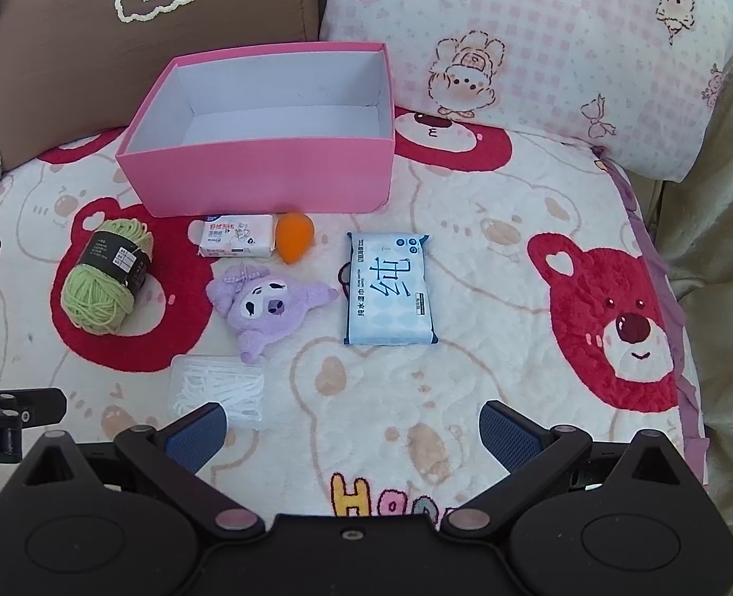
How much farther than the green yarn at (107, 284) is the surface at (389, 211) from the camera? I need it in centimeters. 12.0 centimetres.
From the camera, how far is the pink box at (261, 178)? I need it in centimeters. 37.2 centimetres.
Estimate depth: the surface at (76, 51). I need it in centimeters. 37.0 centimetres.
